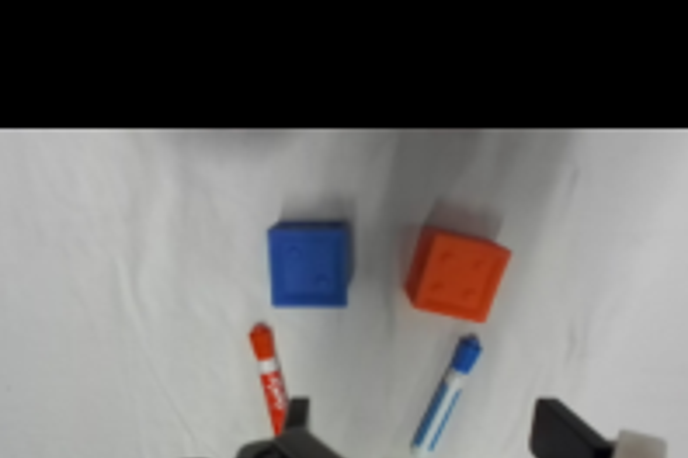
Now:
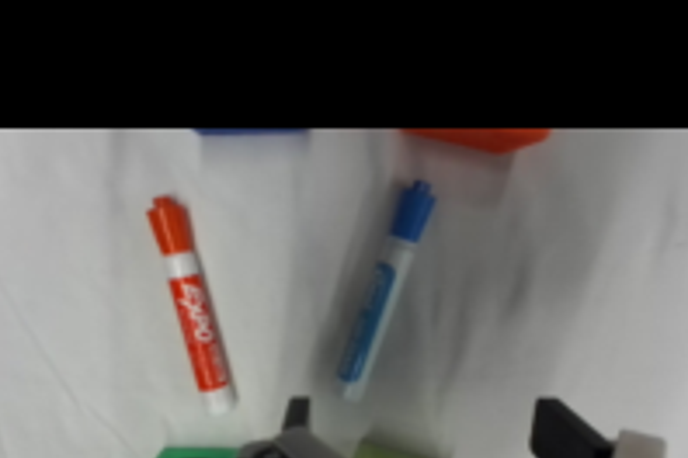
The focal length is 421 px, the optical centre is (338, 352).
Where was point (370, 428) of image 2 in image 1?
[379, 457]
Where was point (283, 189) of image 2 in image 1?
[330, 320]
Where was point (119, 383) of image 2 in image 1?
[223, 428]
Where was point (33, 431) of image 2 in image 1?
[166, 455]
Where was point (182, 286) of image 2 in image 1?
[268, 378]
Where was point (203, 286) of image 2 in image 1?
[280, 378]
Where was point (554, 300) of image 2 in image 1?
[496, 384]
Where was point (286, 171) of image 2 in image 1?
[332, 311]
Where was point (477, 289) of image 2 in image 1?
[448, 377]
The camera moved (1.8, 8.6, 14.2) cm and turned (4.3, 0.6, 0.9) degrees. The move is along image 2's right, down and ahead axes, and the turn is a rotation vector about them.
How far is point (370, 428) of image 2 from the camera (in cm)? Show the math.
In image 1: (379, 457)
Lens distortion: small
Without the rotation = (379, 457) rotated by (-4.3, -0.6, -0.9) degrees = (377, 490)
Parallax in y = 490 - 428 = 62 px
Pixels from centre = 490 - 352 = 138 px
Depth = (focal length * move down - pixels from centre * move ahead) / parallax = (421 * 8.6 - 138 * 14.2) / 62 = (3620.6 - 1959.6) / 62 = 1661 / 62 = 26.8 cm
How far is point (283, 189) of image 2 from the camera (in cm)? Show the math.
In image 1: (330, 320)
Lens distortion: small
Without the rotation = (330, 320) rotated by (-4.3, -0.6, -0.9) degrees = (325, 352)
Parallax in y = 352 - 189 = 163 px
Pixels from centre = 352 - 352 = 0 px
Depth = (focal length * move down - pixels from centre * move ahead) / parallax = (421 * 8.6 - 0 * 14.2) / 163 = (3620.6 - 0) / 163 = 3620.6 / 163 = 22.2 cm
